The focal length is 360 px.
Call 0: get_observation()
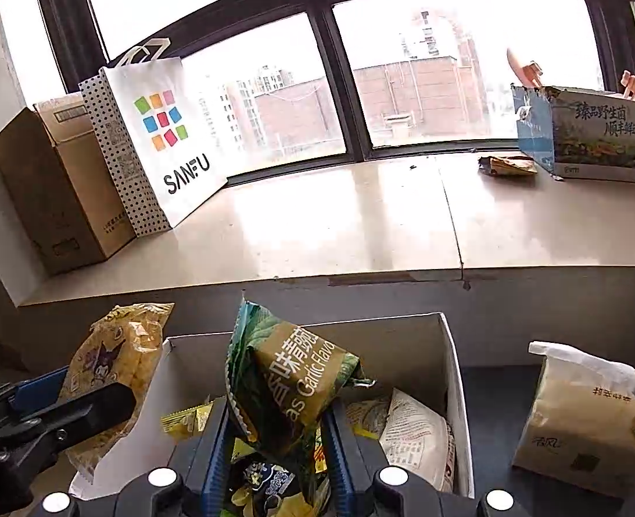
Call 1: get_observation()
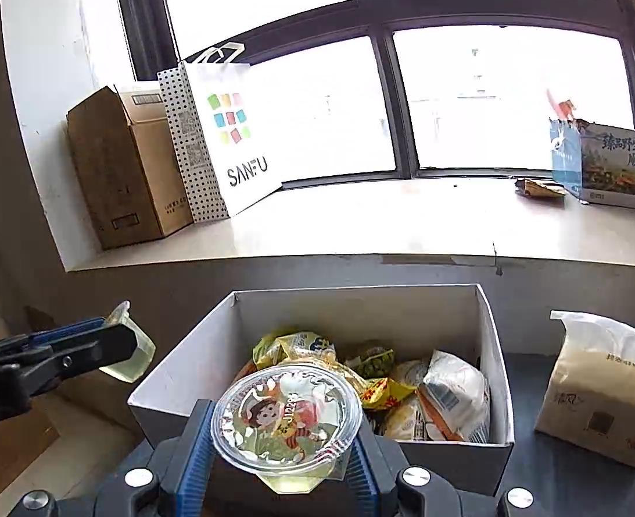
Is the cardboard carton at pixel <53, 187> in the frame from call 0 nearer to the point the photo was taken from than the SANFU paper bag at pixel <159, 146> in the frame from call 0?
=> yes
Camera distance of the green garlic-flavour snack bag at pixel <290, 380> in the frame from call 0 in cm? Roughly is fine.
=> The green garlic-flavour snack bag at pixel <290, 380> in the frame from call 0 appears at a camera distance of 10 centimeters.
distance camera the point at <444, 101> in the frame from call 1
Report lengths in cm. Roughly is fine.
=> Relative to the camera, the point at <444, 101> in the frame from call 1 sits at a depth of 84 centimeters.
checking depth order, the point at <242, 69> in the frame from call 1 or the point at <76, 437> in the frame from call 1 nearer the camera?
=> Measured from the camera, the closer of the point at <242, 69> in the frame from call 1 and the point at <76, 437> in the frame from call 1 is the point at <76, 437> in the frame from call 1.
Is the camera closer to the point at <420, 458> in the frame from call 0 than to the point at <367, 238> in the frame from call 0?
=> yes
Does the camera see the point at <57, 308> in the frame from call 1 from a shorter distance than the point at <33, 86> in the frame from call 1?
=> no
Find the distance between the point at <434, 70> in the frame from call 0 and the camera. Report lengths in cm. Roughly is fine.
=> Looking through the camera, the point at <434, 70> in the frame from call 0 is about 74 centimeters away.
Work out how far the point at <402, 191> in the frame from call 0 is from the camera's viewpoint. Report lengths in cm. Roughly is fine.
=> The point at <402, 191> in the frame from call 0 lies at roughly 58 centimeters from the camera.
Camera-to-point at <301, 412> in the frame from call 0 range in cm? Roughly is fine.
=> The depth of the point at <301, 412> in the frame from call 0 is 10 centimeters.
